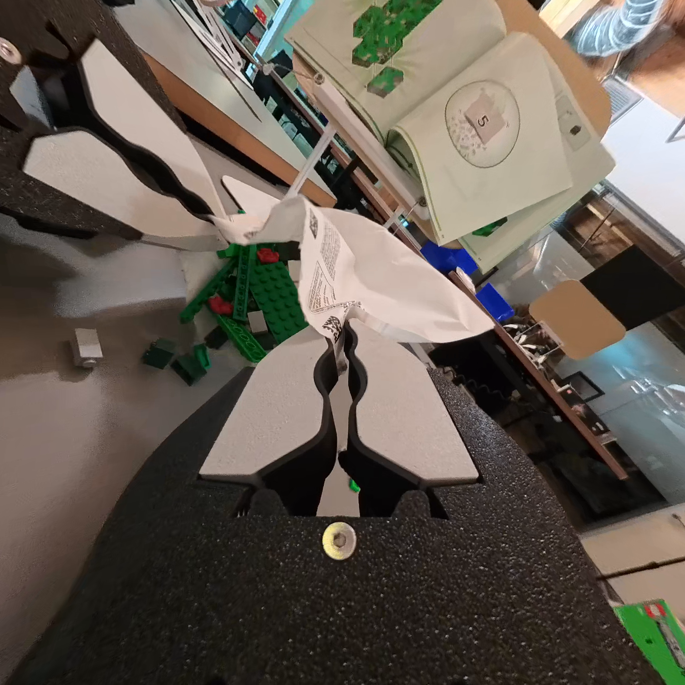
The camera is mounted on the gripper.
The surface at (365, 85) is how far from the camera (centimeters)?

Around 32.9 cm.

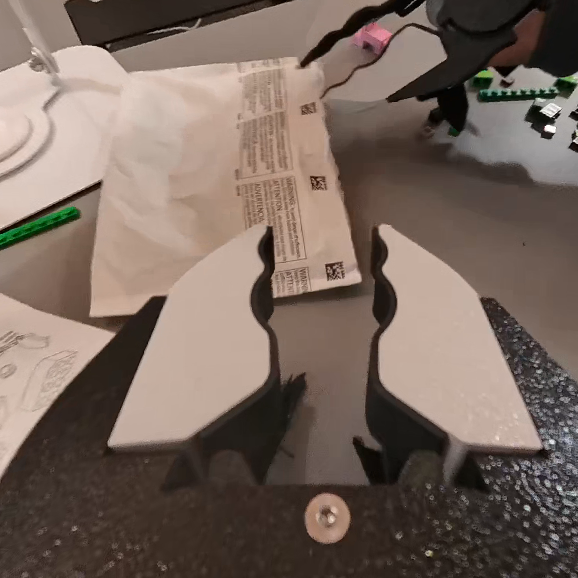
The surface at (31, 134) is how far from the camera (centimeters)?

Around 28.3 cm.

